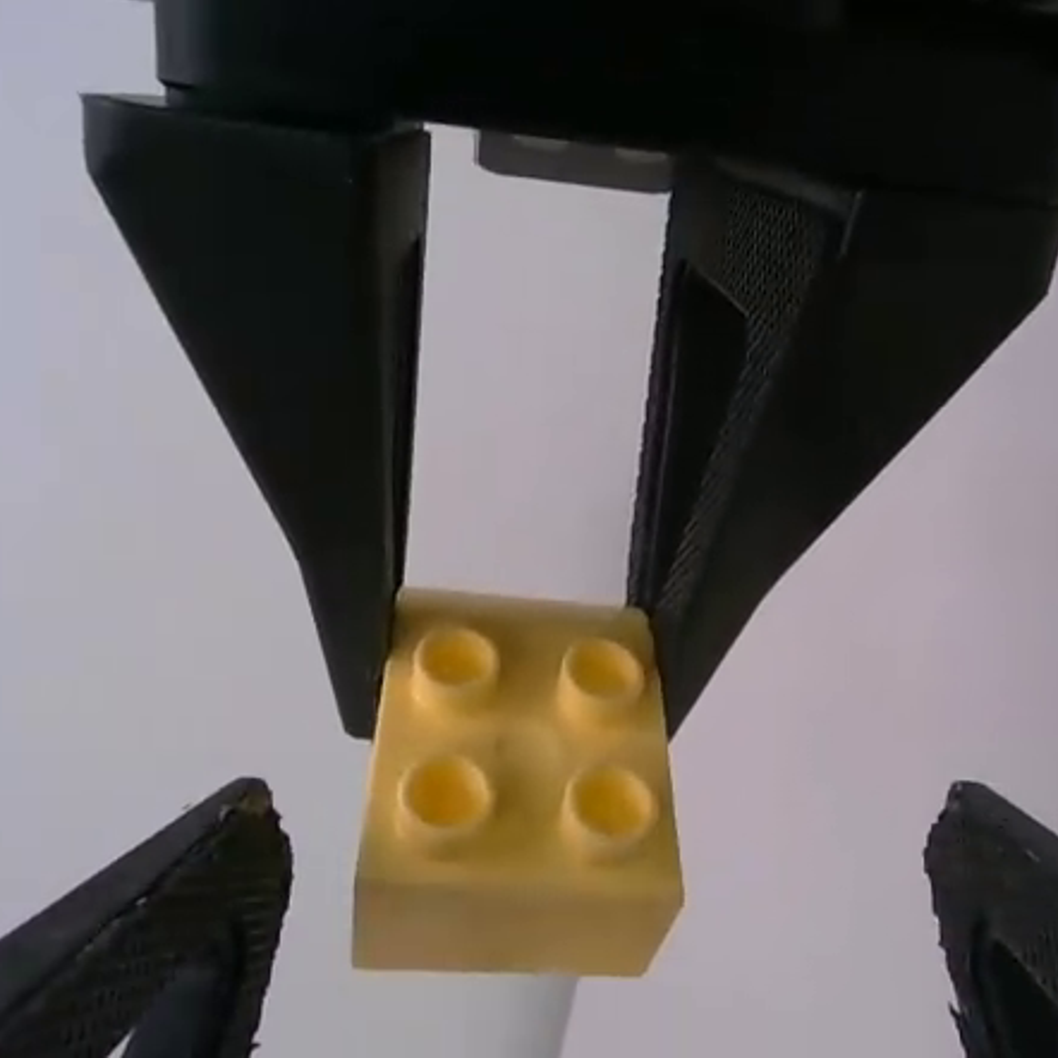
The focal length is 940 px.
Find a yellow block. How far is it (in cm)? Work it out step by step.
Location: (518, 781)
Opposite edges: (515, 973), (533, 603)
Size in pixels = sqrt((533 - 515)^2 + (973 - 603)^2) = 370 px
Physical size: about 3.9 cm
Depth = focal length * physical size / size in pixels = 940 * 3.9 / 370 = 9.9 cm
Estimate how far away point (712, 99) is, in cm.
6.4
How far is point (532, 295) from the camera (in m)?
0.457
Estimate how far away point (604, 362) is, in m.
0.471
